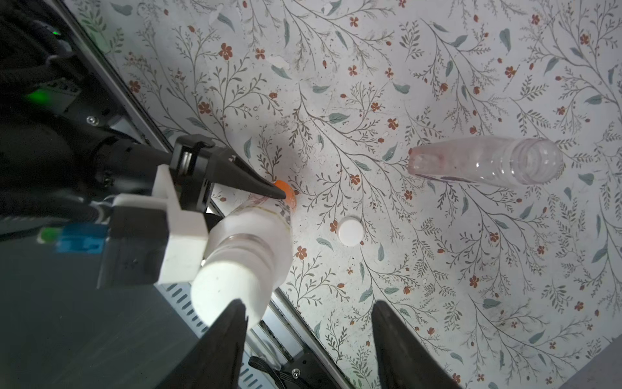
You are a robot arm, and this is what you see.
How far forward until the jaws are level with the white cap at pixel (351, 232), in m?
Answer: 0.200 m
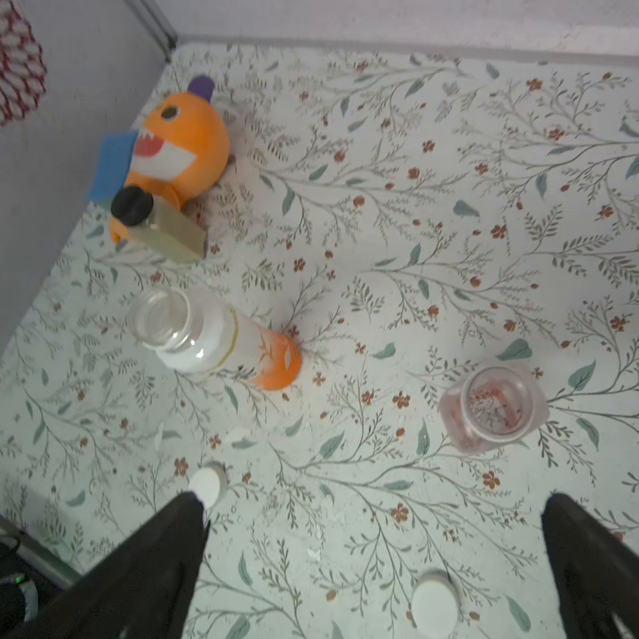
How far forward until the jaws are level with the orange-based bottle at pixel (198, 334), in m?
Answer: 0.153 m
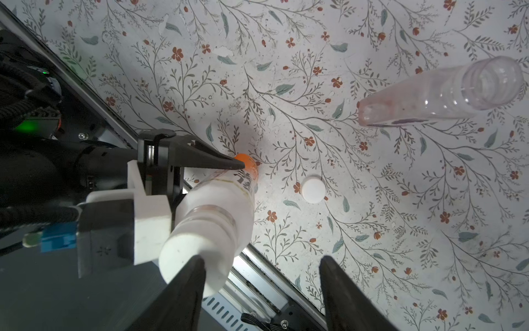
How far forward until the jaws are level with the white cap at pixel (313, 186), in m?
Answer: 0.186 m
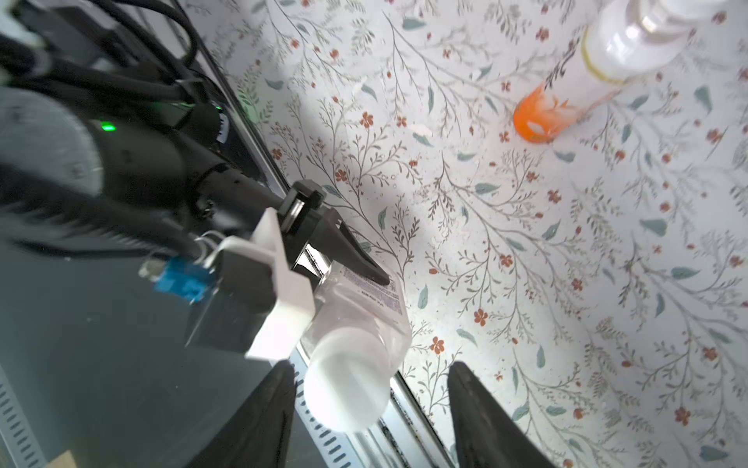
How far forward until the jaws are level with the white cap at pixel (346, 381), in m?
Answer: 0.012 m
